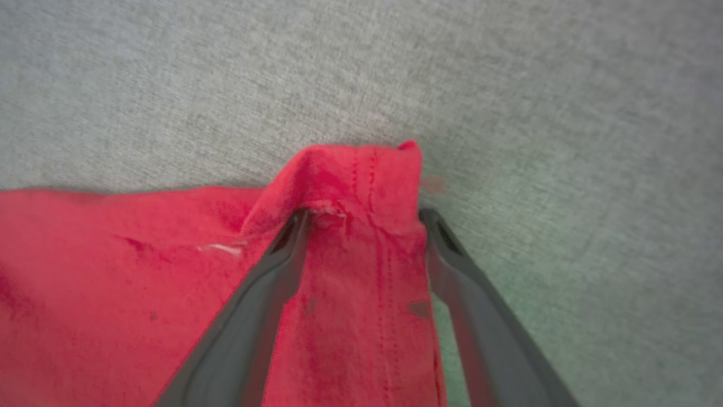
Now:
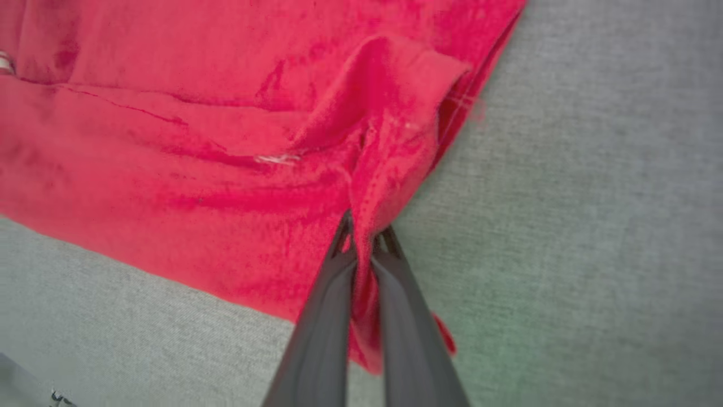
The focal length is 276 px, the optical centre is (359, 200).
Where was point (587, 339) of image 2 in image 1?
out of view
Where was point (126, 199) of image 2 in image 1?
[116, 264]
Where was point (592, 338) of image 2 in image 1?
out of view
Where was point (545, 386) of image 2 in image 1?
out of view
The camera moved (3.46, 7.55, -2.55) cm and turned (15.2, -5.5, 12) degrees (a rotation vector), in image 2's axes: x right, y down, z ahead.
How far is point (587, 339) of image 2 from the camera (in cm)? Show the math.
In image 1: out of view, so can't triangulate
Depth ≈ 9.1 cm
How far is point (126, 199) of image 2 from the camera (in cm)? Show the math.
In image 1: (116, 264)
Lens distortion: too large to triangulate
Depth ≈ 13.3 cm
